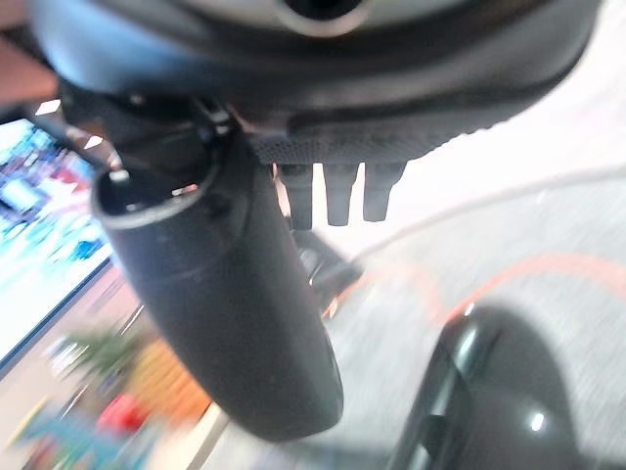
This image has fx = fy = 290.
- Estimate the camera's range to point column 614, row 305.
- 14.4 centimetres
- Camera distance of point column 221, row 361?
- 6.7 centimetres
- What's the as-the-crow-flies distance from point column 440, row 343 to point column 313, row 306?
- 16.2 centimetres
